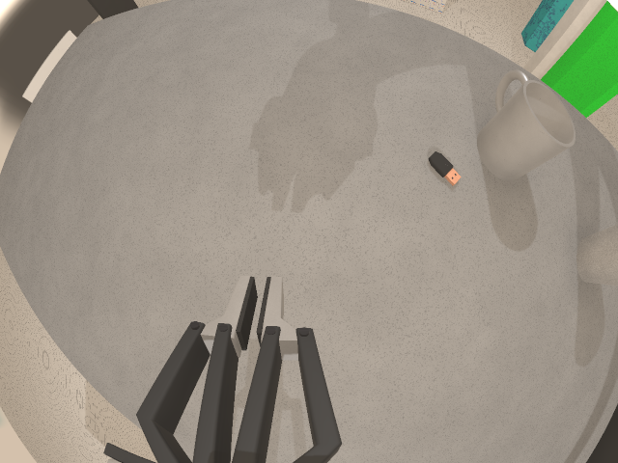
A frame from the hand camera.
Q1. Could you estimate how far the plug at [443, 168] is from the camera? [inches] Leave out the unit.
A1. 7.9

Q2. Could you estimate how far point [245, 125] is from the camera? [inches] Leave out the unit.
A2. 9.2

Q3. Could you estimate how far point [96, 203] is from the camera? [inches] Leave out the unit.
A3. 9.3

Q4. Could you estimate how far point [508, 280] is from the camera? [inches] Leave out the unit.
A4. 7.4

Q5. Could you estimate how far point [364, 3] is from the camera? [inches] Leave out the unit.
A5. 10.2

